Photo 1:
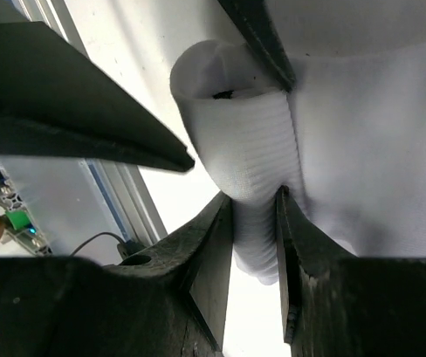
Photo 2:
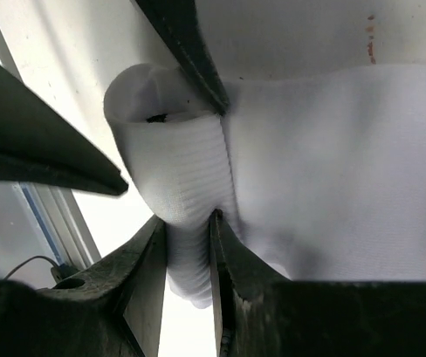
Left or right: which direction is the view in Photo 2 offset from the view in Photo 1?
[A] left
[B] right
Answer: [B] right
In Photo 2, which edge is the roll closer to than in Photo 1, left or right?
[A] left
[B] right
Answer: [A] left
